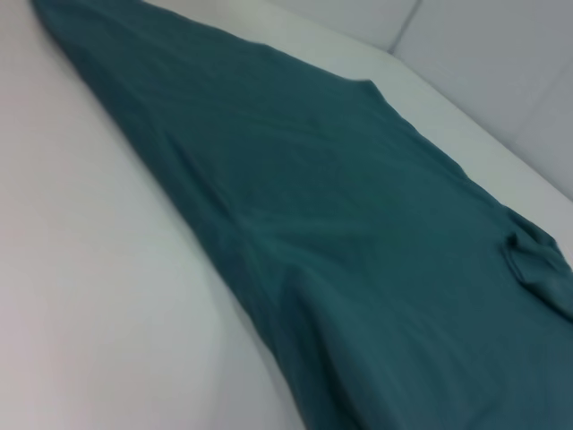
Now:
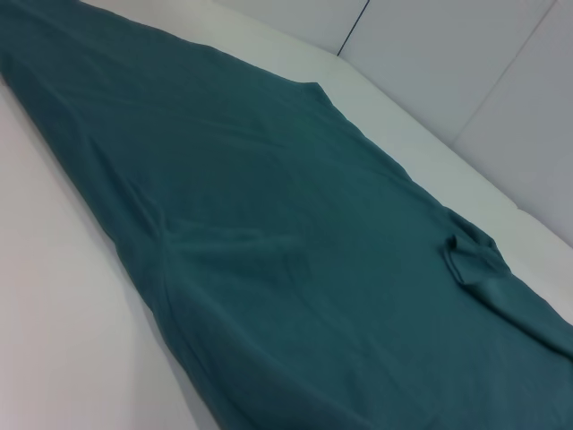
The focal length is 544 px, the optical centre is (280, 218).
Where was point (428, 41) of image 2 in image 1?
[483, 39]
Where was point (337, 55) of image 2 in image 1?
[390, 53]
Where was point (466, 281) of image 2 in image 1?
[527, 280]
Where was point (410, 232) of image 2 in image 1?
[469, 229]
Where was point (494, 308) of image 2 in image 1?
[557, 307]
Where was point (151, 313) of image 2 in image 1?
[231, 294]
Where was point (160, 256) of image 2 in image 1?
[236, 242]
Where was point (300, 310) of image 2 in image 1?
[367, 299]
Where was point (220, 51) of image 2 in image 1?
[278, 49]
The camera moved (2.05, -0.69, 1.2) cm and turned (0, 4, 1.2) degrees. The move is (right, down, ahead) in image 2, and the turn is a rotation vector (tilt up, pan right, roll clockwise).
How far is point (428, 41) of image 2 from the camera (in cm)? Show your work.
In image 1: (483, 39)
Lens distortion: small
Corrected for the turn = (483, 39) rotated by (0, -4, -1.2) degrees = (437, 39)
Disparity in x = 437 − 428 = 9 px, too small to triangulate
Depth by eye ≈ 116.9 cm
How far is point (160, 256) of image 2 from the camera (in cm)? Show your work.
In image 1: (236, 242)
Lens distortion: small
Corrected for the turn = (236, 242) rotated by (0, -4, -1.2) degrees = (198, 244)
Disparity in x = 198 − 160 = 38 px
Pixels from centre = 198 − 280 = -82 px
Depth = (focal length × move right − pixels from centre × move ahead) / disparity = (544 × 2.05 − (-82) × 1.2) / 38 = (1115.2 − (-98.4)) / 38 = 1213.6 / 38 = 31.9 cm
